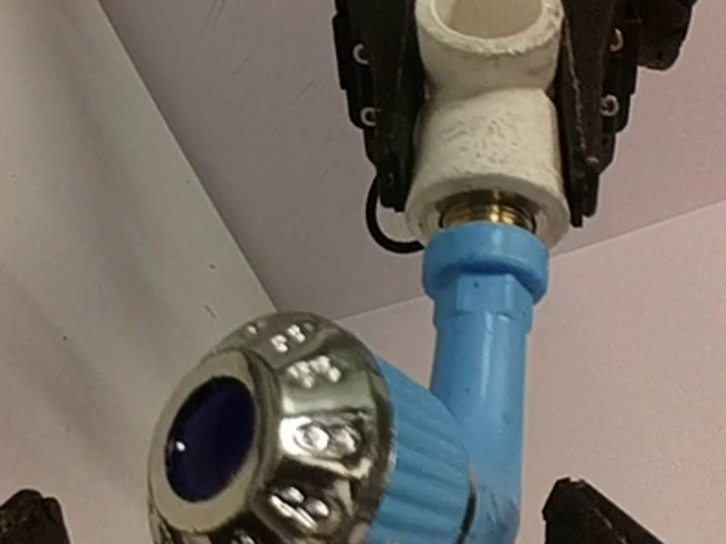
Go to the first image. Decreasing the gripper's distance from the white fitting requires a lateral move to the right.
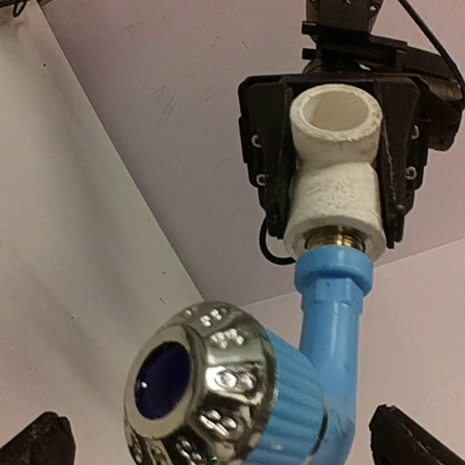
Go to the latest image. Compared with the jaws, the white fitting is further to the right in the image.
